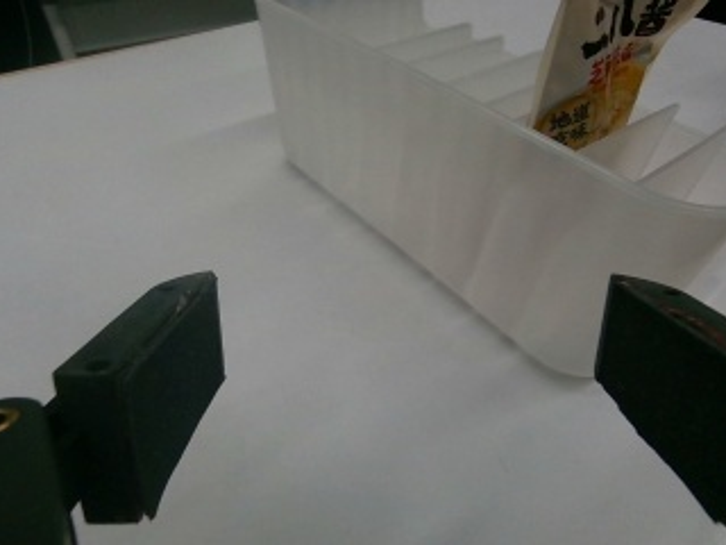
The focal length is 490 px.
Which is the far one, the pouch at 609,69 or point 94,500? The pouch at 609,69 is more distant.
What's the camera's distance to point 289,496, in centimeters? Roughly 15.5 cm from the viewpoint.
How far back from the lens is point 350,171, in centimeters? The camera is 23.7 cm from point 350,171.
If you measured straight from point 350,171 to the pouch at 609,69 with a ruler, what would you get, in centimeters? Roughly 11.6 cm.
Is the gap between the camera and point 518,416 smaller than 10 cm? no
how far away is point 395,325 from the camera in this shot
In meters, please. Its depth is about 0.207 m.
